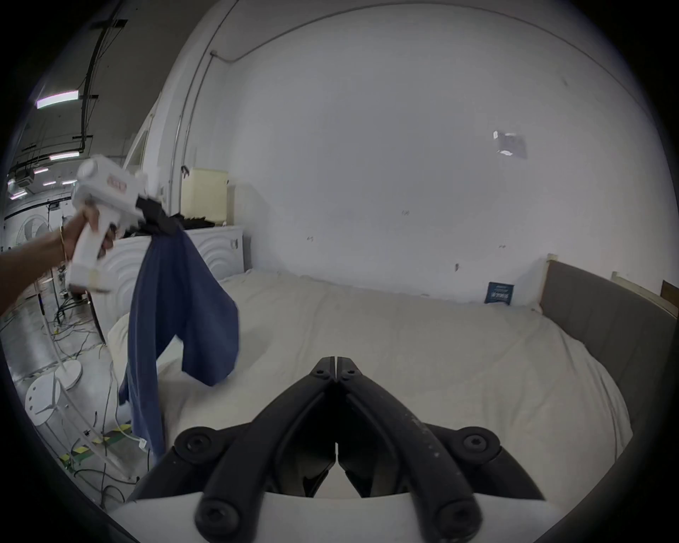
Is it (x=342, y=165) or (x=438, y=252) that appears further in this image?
(x=342, y=165)

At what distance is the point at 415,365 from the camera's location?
1.594ft

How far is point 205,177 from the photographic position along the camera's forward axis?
1.27 meters

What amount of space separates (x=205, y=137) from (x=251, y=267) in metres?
1.69

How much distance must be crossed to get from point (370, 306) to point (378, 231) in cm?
51.3

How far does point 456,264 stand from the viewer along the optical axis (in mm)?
1036

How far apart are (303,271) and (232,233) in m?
0.65

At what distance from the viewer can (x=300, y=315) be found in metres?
0.76

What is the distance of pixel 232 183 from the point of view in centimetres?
164.3

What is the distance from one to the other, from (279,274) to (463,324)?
1140 millimetres

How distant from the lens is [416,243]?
1.11 metres

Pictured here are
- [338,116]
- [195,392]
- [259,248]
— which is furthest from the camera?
[259,248]

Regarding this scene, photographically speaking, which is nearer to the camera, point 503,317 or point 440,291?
point 503,317

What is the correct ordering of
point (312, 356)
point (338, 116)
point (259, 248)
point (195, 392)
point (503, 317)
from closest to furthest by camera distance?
point (195, 392) → point (312, 356) → point (503, 317) → point (338, 116) → point (259, 248)

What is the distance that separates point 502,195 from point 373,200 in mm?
789

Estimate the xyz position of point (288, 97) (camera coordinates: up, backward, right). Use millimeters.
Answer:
(1455, -1223, -428)

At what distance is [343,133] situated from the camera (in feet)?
3.73

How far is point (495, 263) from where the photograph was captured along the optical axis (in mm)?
934

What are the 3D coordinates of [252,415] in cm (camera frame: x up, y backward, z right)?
(-28.9, -31.3, -17.6)

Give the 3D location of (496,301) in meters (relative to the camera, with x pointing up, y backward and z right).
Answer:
(-0.175, -0.956, 0.939)

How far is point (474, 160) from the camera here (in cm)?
86.5

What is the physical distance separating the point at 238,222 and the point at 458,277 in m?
1.82

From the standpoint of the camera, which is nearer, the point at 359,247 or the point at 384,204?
the point at 384,204
